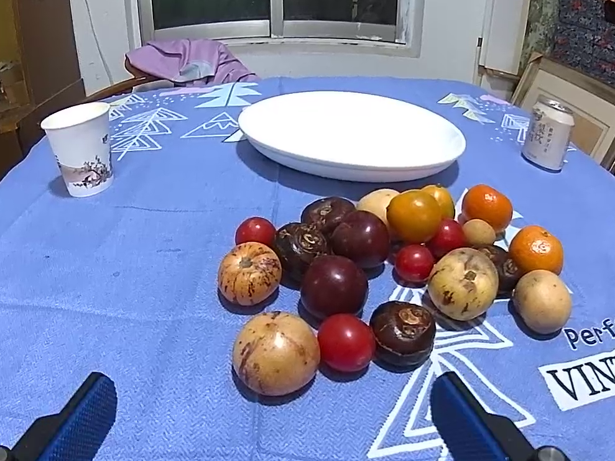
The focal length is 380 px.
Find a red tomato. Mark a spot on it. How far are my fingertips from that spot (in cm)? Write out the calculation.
Where the fingertips would meet: pixel (271, 370), depth ≈ 13.1 cm
Red tomato: pixel (345, 336), depth ≈ 19.0 cm
Forward = object depth - fingertip depth = 19.0 - 13.1 = 5.9 cm
Right of the fingertips ≈ 3.7 cm
Down from the fingertips ≈ -0.2 cm
Distance = sqrt(forward^2 + right^2 + down^2) = sqrt(5.9^2 + 3.7^2 + (-0.2)^2) = 7.0 cm
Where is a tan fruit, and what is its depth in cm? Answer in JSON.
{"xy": [462, 285], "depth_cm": 20.5}
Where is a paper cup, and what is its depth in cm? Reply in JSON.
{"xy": [76, 131], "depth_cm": 30.6}
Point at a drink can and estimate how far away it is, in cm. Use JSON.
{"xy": [552, 123], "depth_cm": 36.9}
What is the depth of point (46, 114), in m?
1.005
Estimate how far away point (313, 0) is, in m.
1.277
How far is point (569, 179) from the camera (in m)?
0.392
